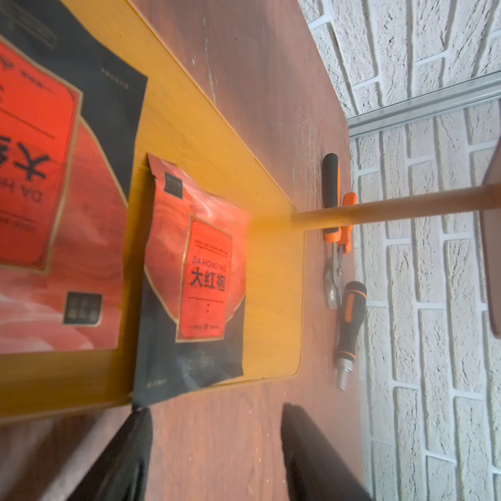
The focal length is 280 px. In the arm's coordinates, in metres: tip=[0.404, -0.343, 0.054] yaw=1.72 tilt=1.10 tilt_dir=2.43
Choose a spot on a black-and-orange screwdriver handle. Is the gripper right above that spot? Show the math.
Black-and-orange screwdriver handle: pixel (355, 296)
Spot straight below the gripper: (169, 403)
Error right in the picture ≈ 0.367 m
Error up in the picture ≈ 0.045 m
Picture right, in the arm's axes = (cos(yaw), sin(yaw)) = (cos(1.72), sin(1.72)) = (-0.149, 0.989)
Picture up, in the arm's axes = (-sin(yaw), cos(yaw)) = (-0.989, -0.149)
Move = error right × picture right + error up × picture up = 0.367 × (-0.149, 0.989) + 0.045 × (-0.989, -0.149) = (-0.099, 0.356) m
New position = tip + move = (0.404, -0.343) + (-0.099, 0.356) = (0.305, 0.013) m
Distance to move = √((-0.099)² + 0.356²) = 0.370 m
Lined up (within 0.02 m)? 0.370 ≥ 0.02, so no
